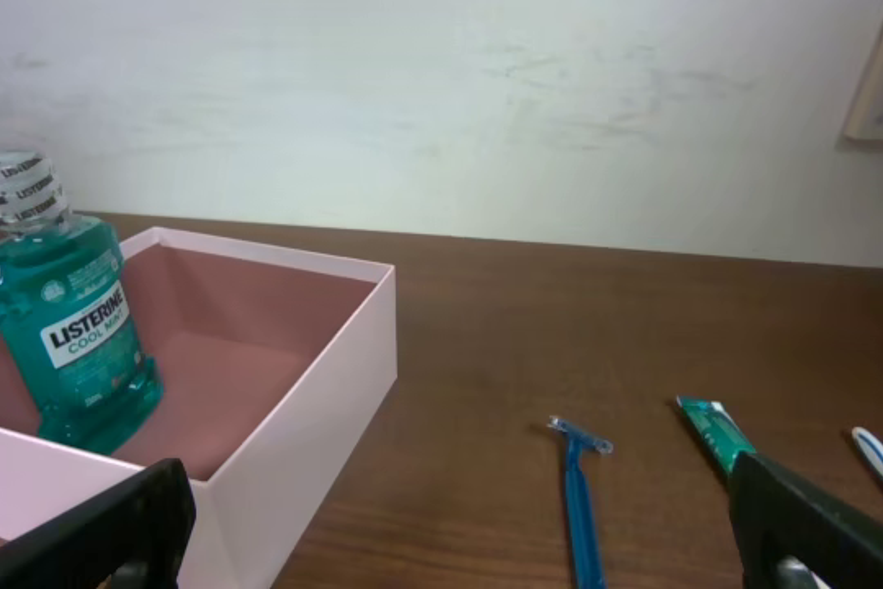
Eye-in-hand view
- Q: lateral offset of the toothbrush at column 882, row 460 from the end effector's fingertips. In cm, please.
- Right by 27 cm.
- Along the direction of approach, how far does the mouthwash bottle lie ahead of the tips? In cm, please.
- ~16 cm.
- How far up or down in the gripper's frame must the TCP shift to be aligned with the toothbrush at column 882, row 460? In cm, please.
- Down by 16 cm.
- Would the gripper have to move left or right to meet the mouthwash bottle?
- Left.
